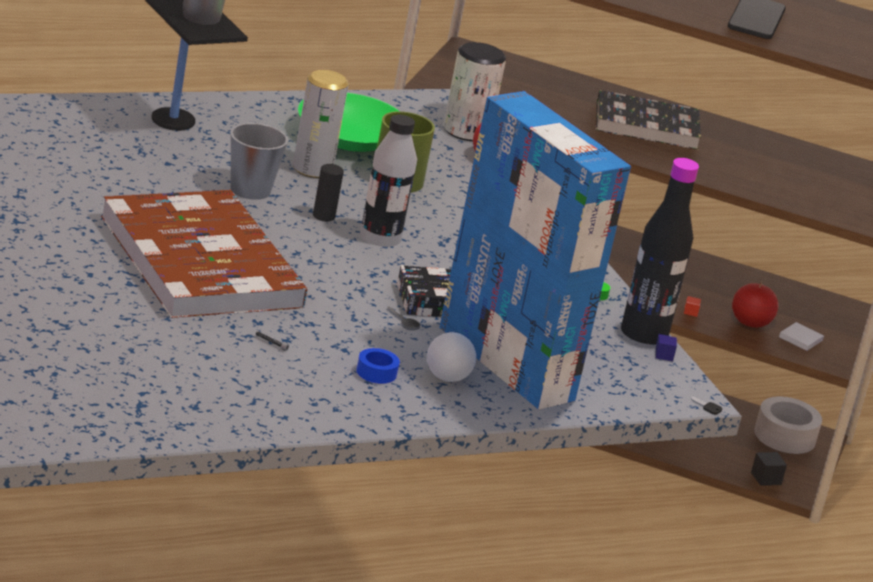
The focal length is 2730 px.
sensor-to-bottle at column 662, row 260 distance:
3.26 m
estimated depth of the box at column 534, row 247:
3.08 m
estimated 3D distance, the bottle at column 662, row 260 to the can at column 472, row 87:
0.54 m
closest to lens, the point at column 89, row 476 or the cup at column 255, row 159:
The point at column 89, row 476
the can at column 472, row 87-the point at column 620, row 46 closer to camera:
The can at column 472, row 87
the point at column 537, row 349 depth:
3.11 m
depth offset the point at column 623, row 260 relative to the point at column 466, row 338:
1.55 m
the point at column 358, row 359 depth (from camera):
3.12 m
